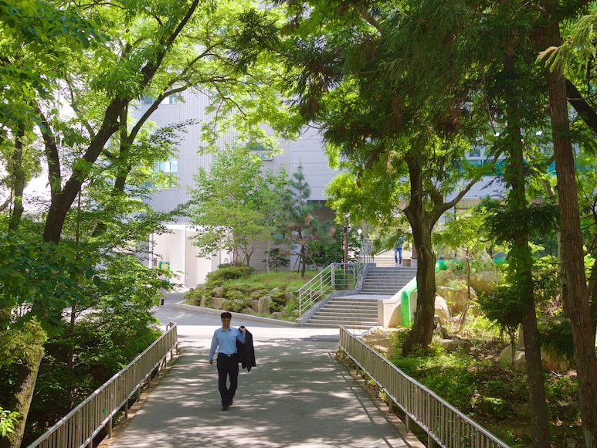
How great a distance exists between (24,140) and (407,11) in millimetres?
6459

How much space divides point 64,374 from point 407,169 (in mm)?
9370

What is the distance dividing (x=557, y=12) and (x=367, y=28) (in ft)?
19.5

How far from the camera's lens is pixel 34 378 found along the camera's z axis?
9735 millimetres

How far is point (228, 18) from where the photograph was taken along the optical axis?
1644 cm

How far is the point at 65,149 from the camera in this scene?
12.6m

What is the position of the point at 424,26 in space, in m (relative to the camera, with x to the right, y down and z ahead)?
(1.55, -2.43, 7.87)

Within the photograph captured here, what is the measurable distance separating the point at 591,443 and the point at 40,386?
9.52 metres

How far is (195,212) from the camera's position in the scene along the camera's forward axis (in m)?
29.2

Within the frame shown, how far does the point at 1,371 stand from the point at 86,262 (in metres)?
8.11

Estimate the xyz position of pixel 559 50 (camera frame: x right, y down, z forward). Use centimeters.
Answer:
(228, -151, 561)

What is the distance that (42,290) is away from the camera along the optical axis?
505 centimetres

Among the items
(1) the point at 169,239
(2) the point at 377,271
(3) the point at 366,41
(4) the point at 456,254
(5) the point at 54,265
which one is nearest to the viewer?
(5) the point at 54,265

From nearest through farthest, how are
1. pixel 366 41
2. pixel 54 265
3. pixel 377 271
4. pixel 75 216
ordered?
pixel 54 265 < pixel 366 41 < pixel 75 216 < pixel 377 271

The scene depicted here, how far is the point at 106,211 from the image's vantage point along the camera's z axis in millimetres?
12853

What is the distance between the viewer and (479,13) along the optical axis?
790 cm

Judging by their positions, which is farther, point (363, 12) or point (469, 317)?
point (469, 317)

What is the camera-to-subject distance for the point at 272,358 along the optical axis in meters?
17.8

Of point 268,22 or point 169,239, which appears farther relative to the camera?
point 169,239

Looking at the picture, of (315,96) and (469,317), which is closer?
(315,96)

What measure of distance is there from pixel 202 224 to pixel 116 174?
71.9 feet

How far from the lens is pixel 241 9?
16.9 metres

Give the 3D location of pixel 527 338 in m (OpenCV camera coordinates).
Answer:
(3.27, 1.64, 9.17)
